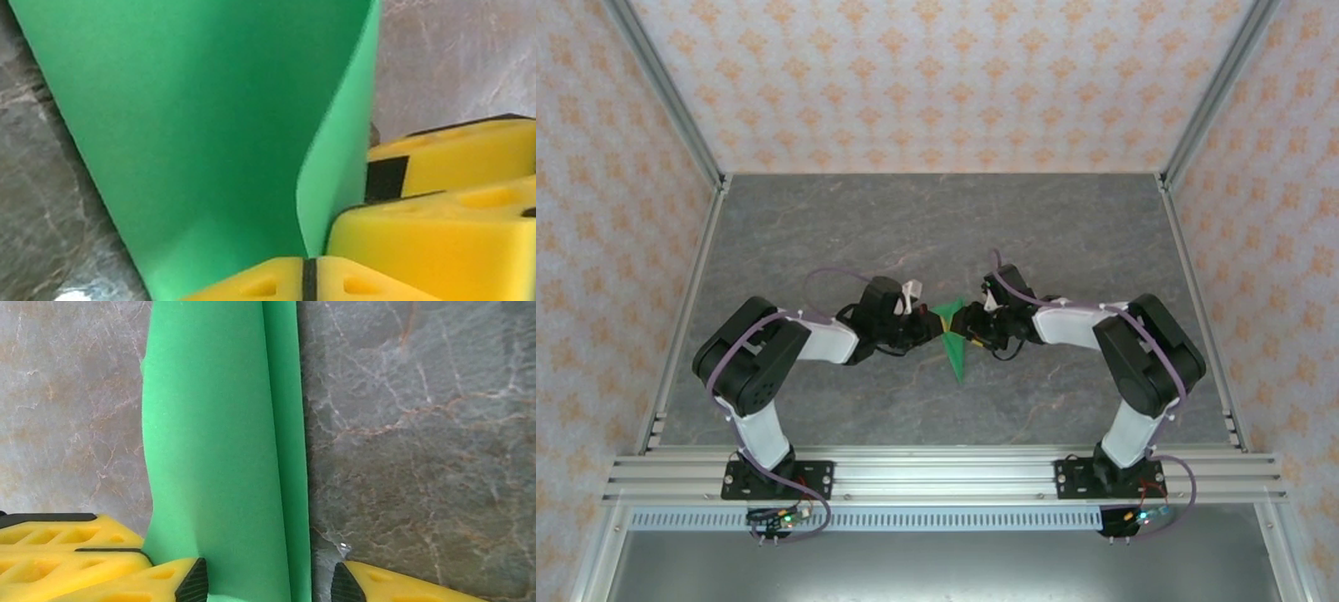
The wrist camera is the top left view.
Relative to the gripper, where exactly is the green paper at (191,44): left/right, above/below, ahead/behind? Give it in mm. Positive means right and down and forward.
-22, -31, +27

